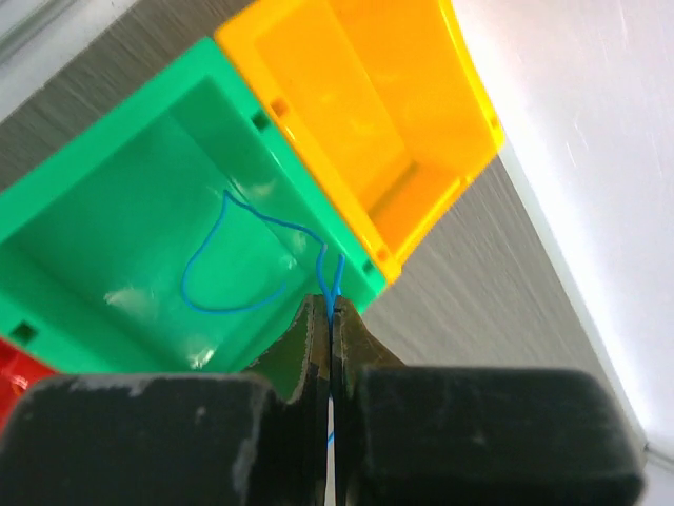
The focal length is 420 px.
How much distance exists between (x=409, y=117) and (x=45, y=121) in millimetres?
201

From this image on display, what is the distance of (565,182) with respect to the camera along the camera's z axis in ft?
1.28

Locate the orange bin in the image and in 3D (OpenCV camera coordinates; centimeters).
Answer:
(348, 95), at (0.7, -10.5, 27.1)

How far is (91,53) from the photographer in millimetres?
192

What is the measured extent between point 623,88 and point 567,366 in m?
0.38

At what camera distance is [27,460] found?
30 mm

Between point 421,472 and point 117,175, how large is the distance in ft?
0.71

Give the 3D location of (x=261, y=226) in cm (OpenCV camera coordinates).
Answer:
(-4.7, -1.8, 25.4)

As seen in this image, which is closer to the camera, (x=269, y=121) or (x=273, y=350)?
(x=273, y=350)

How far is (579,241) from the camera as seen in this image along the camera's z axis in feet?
1.48

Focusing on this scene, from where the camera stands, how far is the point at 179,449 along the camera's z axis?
0.03 meters

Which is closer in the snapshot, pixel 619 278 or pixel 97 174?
pixel 97 174

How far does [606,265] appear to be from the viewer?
45.6 centimetres

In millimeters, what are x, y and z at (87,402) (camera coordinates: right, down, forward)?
(-20, 12, 33)

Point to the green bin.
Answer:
(63, 221)

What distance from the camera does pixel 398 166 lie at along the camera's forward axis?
1.004 feet

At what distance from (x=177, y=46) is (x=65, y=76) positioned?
55 millimetres

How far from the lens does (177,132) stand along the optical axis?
0.707 feet

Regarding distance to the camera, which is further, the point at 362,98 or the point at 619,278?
the point at 619,278
